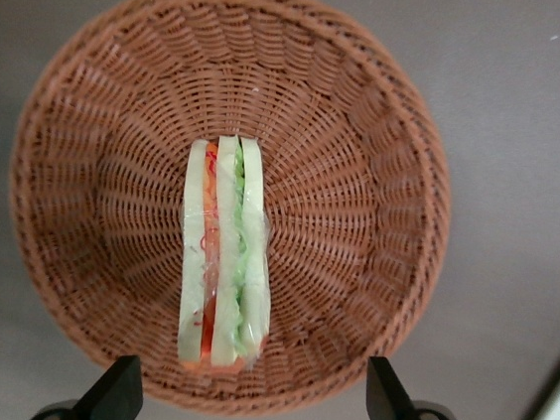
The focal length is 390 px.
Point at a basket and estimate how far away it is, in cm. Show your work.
Position in the image: (362, 146)
Opposite edges: (11, 205), (449, 205)
Span in pixels = 449 - 11 = 438 px
Actual span ≈ 29.0 cm
Distance = focal length * actual span / span in pixels = 390 * 29.0 / 438 = 25.8 cm
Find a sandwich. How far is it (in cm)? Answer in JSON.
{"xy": [224, 267], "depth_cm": 21.8}
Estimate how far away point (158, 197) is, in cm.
29.3
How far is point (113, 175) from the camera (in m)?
0.294
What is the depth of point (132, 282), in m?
0.318
